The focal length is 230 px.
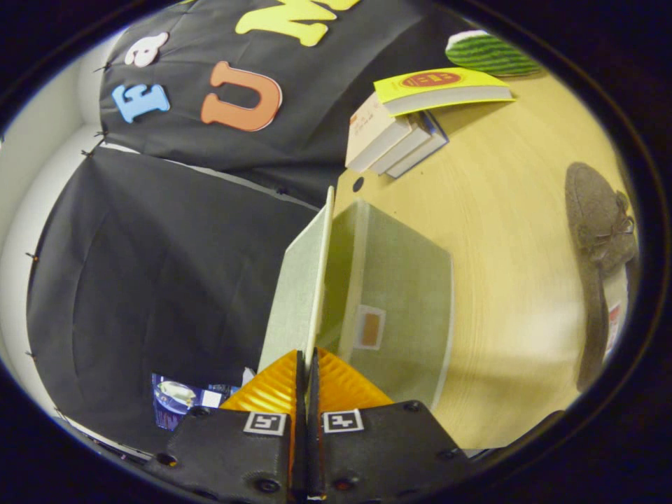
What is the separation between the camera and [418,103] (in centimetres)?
29.5

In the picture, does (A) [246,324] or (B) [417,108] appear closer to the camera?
(B) [417,108]

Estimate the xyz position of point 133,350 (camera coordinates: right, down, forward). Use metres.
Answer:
(-0.886, 0.504, 0.625)

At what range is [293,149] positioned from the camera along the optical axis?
80.6 centimetres

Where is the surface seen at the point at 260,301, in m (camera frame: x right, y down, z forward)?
(-0.336, 0.255, 0.972)

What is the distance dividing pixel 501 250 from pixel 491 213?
6.6 cm

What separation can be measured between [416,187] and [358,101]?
0.404 m

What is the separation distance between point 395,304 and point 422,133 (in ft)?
1.180

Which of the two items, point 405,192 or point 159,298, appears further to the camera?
point 159,298

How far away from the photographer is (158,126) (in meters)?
0.633

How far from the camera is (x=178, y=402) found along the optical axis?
0.525 m

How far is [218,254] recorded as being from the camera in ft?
3.011

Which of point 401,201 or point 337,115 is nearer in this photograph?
point 401,201

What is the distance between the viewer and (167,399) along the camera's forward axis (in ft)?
1.661

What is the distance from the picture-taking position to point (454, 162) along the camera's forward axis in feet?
1.166

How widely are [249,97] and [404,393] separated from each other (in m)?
0.921

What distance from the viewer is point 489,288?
232 millimetres

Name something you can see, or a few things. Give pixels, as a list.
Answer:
- yellow-covered book (444, 87)
